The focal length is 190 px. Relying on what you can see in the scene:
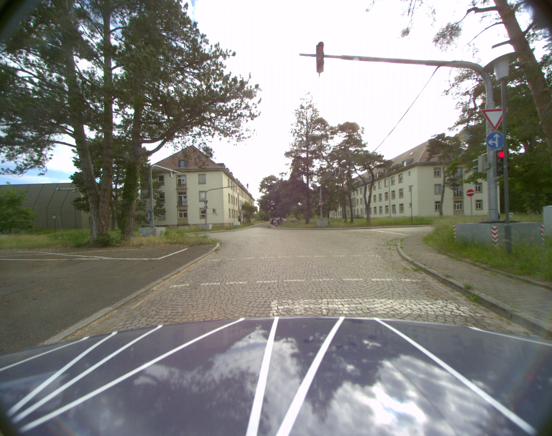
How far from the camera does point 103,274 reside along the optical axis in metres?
6.27

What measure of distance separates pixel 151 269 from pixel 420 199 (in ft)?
157

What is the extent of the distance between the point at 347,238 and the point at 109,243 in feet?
51.1

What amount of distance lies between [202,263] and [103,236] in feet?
26.5

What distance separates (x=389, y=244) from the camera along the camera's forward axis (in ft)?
38.4

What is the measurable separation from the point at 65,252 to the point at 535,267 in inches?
704

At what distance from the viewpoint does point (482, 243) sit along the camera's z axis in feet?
20.2

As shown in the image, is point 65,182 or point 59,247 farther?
point 65,182

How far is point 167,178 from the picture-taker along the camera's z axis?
128 ft

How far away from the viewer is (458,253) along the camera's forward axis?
21.8 feet

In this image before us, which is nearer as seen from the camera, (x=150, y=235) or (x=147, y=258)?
(x=147, y=258)

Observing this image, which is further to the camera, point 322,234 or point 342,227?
point 342,227

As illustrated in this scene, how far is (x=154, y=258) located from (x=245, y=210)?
52.1 m

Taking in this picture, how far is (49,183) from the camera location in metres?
38.8

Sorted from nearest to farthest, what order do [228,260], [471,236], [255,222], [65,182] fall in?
1. [471,236]
2. [228,260]
3. [65,182]
4. [255,222]

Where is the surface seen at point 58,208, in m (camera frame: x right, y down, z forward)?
(-44.09, -2.38, 39.11)

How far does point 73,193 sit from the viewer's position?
38948 mm

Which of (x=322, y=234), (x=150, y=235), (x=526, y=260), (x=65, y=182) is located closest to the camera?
(x=526, y=260)

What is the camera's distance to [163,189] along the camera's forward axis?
39.2m

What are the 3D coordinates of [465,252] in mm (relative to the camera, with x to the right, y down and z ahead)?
(6311, 1093, 6491)

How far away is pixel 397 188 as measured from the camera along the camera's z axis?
46905 mm

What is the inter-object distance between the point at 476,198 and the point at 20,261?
1086 inches

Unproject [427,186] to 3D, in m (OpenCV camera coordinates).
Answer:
(31.04, -6.90, 39.88)
